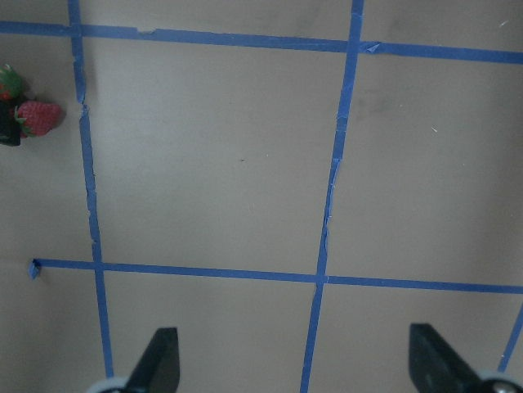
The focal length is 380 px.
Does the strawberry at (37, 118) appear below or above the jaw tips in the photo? above
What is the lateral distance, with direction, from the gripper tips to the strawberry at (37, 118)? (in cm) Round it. left: 22 cm
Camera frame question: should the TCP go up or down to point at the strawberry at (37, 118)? up
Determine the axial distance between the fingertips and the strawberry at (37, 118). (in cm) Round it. 19 cm
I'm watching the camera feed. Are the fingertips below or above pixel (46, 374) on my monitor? above
